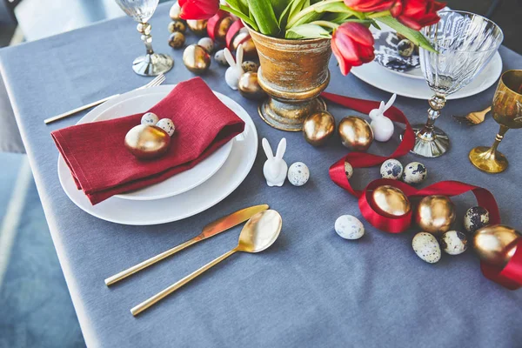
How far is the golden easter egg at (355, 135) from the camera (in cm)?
53.9
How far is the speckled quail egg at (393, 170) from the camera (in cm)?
50.6
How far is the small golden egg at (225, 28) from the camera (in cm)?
72.3
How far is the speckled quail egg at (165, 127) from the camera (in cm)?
51.8
